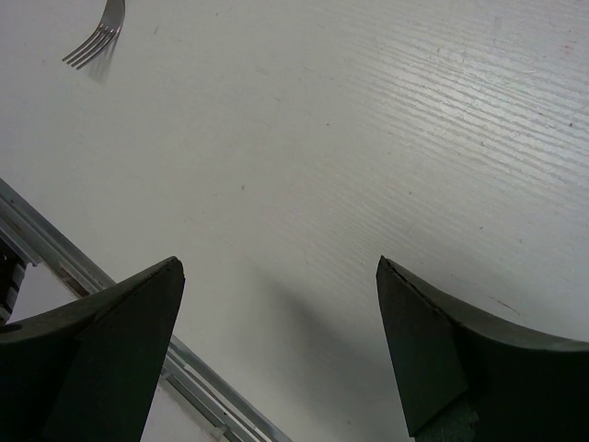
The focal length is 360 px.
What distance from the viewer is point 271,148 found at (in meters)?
0.237

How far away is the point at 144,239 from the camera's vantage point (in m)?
0.293

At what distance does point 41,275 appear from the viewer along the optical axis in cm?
35.1

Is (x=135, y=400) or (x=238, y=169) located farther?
(x=238, y=169)

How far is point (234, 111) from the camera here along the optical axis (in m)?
0.248

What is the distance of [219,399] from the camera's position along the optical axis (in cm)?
27.2

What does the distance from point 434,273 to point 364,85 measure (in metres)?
0.114

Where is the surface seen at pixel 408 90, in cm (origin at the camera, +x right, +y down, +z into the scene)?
(6.3, -7.5, 19.8)

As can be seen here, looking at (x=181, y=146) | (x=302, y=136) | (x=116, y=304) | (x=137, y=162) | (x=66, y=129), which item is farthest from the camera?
(x=66, y=129)

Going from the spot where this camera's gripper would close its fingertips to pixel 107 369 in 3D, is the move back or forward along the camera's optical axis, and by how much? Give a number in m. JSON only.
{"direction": "back", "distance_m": 0.061}

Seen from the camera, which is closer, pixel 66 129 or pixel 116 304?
pixel 116 304

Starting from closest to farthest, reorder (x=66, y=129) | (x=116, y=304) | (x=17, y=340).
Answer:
(x=17, y=340), (x=116, y=304), (x=66, y=129)

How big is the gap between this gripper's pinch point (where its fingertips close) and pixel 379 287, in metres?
0.042

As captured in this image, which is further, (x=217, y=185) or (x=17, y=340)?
(x=217, y=185)

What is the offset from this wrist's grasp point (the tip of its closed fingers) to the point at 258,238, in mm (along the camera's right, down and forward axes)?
(-19, -8, 97)

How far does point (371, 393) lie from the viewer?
0.717ft

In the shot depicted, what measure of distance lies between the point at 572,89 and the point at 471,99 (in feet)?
0.140

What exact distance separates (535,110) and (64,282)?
0.390 m

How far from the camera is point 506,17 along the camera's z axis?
0.177 meters

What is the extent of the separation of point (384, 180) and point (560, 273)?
98mm

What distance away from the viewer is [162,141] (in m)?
0.277

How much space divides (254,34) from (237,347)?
21.6 cm

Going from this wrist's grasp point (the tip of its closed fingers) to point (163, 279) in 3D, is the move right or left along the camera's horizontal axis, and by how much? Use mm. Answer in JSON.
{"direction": "left", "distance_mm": 40}

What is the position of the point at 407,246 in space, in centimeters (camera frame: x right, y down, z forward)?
(6.4, 1.1, 20.4)

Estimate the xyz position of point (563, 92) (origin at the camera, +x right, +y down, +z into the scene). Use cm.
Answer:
(12.7, -6.3, 16.9)

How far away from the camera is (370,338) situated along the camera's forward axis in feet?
0.710

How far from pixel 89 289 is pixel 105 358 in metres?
0.280
